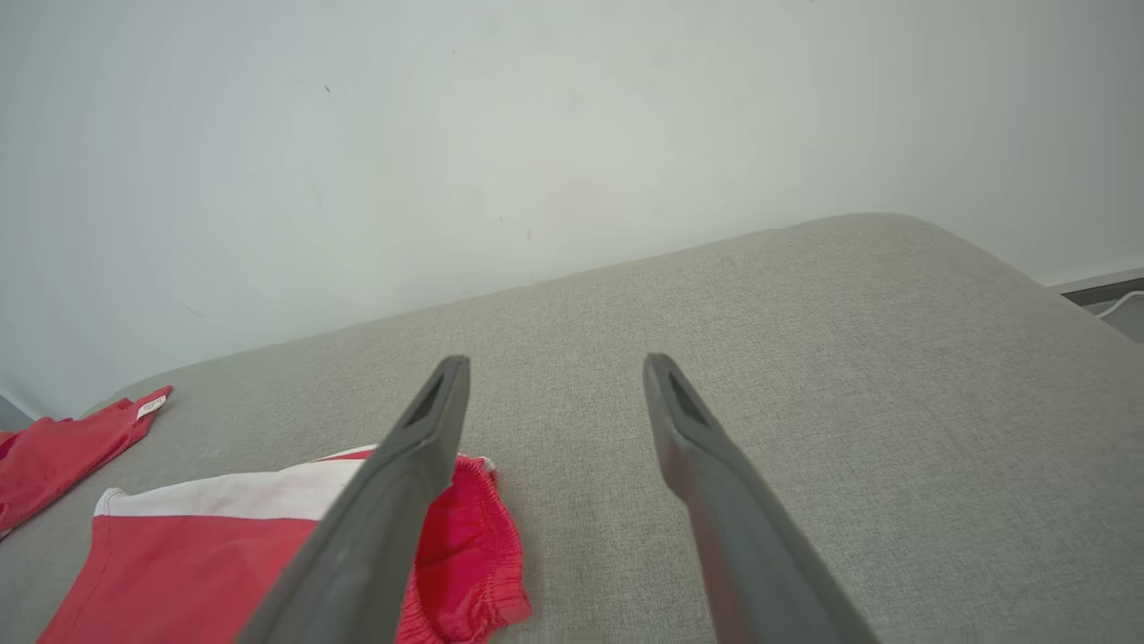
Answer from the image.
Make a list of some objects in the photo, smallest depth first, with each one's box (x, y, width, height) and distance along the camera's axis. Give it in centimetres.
1. red cloth: [396, 457, 135, 187], 19.6 cm
2. red and white garment: [40, 446, 491, 197], 26.1 cm

